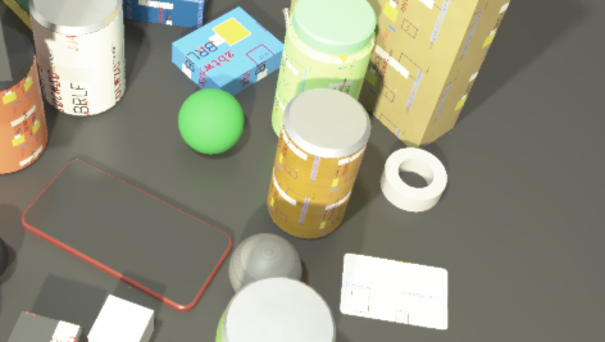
What's the camera's distance to point (69, 304)?
[A] 0.634 m
[B] 1.307 m
-> [A]
Please tell me the depth of point (505, 39) as seen from the camera.
[A] 0.871 m
[B] 1.570 m
[C] 2.830 m
-> [A]
How far from point (459, 44) is point (218, 57)?
[A] 0.126 m
[B] 0.232 m
[C] 0.069 m
-> [B]
